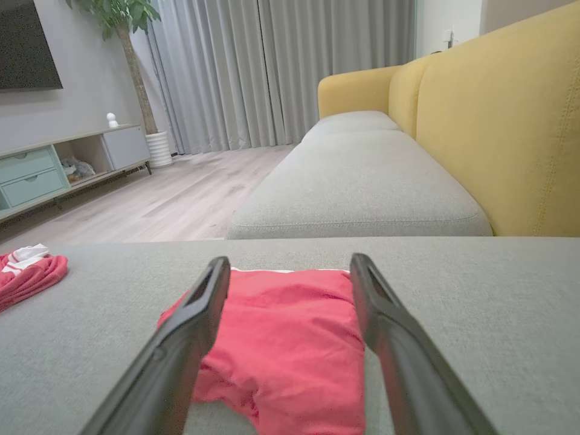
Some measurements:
Prompt: I'd like to know how much farther pixel (112, 92) is than the red garment @ (285, 338) from where the camera is.
Response: 286 cm.

Prompt: Estimate the camera's range to the TV cabinet @ (8, 176).
Response: 181 cm.

Prompt: Pixel (264, 89) is how far from the TV cabinet @ (8, 176)?
Response: 271 cm.

Prompt: Depth estimate for pixel (358, 146), please.
Response: 114 cm.

Prompt: Estimate depth: pixel (246, 109).
Response: 382 cm.

Prompt: Pixel (174, 231) nearer to the lens than pixel (489, 121)?
Response: No.

Prompt: How far off is pixel (397, 350) from whoever took this picture?
Response: 7 cm.

Prompt: Tell me if pixel (264, 89) is beyond 160 cm from the camera.
Response: Yes.

